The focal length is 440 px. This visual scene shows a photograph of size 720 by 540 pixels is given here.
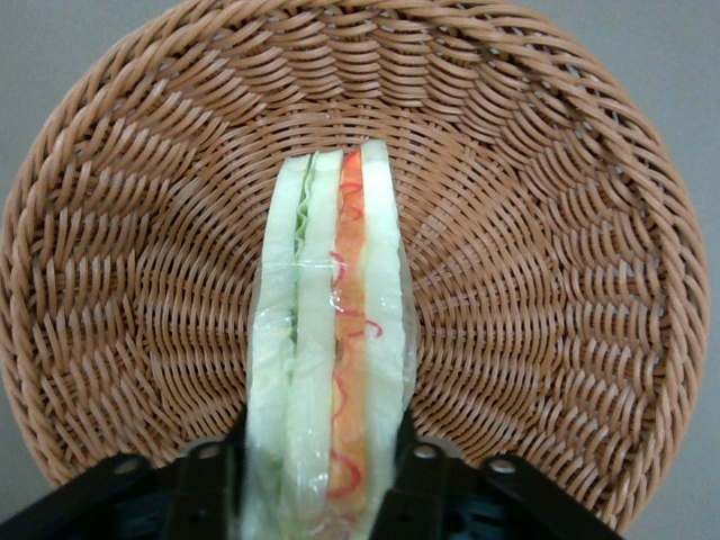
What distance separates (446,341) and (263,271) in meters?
0.111

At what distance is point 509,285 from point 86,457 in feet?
0.713

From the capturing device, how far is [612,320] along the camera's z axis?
0.196 m

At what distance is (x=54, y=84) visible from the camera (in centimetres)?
21.5

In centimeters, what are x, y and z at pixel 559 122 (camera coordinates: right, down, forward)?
(7.6, -6.0, 16.9)

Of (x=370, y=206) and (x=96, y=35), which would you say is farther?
(x=96, y=35)

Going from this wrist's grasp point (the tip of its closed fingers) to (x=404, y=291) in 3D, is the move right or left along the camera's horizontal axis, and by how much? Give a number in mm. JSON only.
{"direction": "right", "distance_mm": 26}

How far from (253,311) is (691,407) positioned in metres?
0.178

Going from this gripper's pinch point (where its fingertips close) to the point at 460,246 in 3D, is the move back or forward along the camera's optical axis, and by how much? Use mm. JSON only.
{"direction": "forward", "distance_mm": 47}

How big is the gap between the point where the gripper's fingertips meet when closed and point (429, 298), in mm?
82

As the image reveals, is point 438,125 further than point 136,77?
Yes

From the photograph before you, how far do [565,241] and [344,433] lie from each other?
0.146 meters

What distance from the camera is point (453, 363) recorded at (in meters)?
0.226

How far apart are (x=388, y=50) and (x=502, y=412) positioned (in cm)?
18.2

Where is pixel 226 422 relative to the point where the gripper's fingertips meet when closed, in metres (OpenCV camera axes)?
(-0.061, 0.026, 0.069)

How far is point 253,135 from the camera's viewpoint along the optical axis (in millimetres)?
205

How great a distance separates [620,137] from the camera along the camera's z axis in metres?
0.155

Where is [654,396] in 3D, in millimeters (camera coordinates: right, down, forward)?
(122, 50, 181)

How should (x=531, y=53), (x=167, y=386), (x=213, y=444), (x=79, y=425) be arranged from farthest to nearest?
(x=167, y=386), (x=79, y=425), (x=531, y=53), (x=213, y=444)

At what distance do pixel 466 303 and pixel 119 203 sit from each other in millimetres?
170

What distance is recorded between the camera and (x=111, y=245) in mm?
205

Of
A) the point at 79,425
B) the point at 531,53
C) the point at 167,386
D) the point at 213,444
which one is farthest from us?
the point at 167,386

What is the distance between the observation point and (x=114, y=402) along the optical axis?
0.713ft

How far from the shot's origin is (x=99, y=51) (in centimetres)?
21.1

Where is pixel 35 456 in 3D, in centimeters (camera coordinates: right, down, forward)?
(-14.6, 8.0, 19.4)

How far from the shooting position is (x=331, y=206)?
0.159 metres

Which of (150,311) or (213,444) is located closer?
(213,444)
